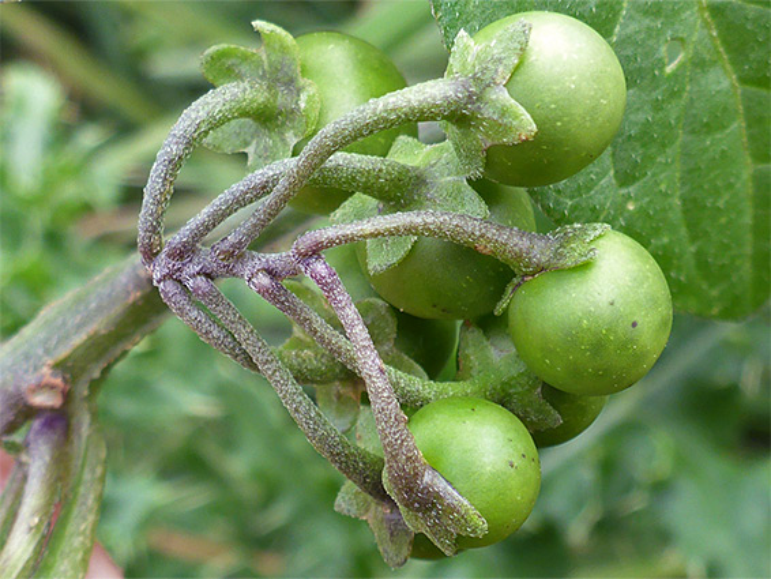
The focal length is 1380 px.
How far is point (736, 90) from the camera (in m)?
0.07
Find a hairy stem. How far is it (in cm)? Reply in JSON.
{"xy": [439, 228], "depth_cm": 5.6}
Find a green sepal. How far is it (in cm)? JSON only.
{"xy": [422, 196], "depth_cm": 5.9}
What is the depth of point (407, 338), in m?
0.07
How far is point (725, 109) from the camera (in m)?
0.07
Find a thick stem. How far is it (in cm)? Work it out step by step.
Pixel: (348, 134)
Opposite edges: (214, 248), (459, 76)
Apparent size = sqrt((459 - 214)^2 + (248 - 76)^2) = 299 px
True size: about 1.2 cm
Distance from the camera = focal length * true size / apparent size = 1380 * 1.2 / 299 = 5.5 cm
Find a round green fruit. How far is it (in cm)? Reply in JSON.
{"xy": [343, 94], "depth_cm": 6.2}
